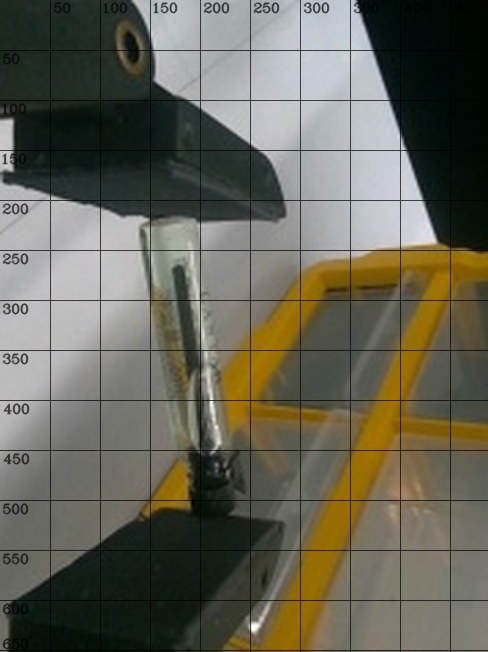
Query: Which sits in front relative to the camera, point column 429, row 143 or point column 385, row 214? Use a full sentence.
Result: Of point column 429, row 143 and point column 385, row 214, the shallower in depth is point column 385, row 214.
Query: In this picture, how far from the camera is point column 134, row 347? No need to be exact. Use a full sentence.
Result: Along the camera's viewing axis, point column 134, row 347 is 32 centimetres out.
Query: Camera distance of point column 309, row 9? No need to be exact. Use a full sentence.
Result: The camera is separated from point column 309, row 9 by 45 centimetres.
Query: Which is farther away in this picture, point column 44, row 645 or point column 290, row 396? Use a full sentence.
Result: Between point column 44, row 645 and point column 290, row 396, the more distant from the lens is point column 290, row 396.
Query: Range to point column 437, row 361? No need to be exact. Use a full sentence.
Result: From the viewpoint of this photo, point column 437, row 361 is 32 centimetres away.
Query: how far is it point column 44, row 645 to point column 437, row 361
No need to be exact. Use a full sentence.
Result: The direct distance between point column 44, row 645 and point column 437, row 361 works out to 28 centimetres.
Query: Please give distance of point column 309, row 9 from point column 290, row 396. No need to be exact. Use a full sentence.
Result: The Euclidean distance from point column 309, row 9 to point column 290, row 396 measures 31 centimetres.
